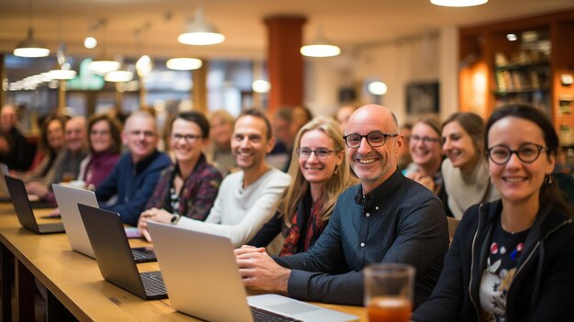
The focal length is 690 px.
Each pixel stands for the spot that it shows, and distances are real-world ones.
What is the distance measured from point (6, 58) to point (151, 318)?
12216mm

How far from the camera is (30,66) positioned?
514 inches

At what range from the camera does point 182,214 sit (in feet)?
12.3

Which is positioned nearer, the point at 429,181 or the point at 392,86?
the point at 429,181

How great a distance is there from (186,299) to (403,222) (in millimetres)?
699

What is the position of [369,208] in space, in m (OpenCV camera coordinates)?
(0.26, 0.15, 2.22)

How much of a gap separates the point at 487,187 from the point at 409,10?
6.11 metres

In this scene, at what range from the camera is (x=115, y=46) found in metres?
13.3

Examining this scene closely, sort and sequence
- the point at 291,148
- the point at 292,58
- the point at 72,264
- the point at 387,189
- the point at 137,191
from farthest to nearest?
1. the point at 292,58
2. the point at 291,148
3. the point at 137,191
4. the point at 72,264
5. the point at 387,189

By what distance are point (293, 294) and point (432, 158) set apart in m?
2.36

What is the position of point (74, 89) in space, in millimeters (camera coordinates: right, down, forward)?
(-4229, -1425, 13688)

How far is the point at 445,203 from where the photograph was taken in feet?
12.3

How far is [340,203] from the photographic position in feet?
7.82

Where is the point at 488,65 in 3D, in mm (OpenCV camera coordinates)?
(2957, -1401, 10094)

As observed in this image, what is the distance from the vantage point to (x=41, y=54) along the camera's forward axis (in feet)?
23.3

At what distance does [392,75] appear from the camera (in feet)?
41.8

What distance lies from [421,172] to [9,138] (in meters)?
5.35

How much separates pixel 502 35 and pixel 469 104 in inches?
45.1

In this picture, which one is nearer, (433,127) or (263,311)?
(263,311)

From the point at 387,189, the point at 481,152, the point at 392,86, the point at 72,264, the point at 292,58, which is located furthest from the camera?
the point at 392,86

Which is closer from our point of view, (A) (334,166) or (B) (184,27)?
(A) (334,166)

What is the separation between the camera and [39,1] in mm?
8500

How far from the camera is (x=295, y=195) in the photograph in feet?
9.78
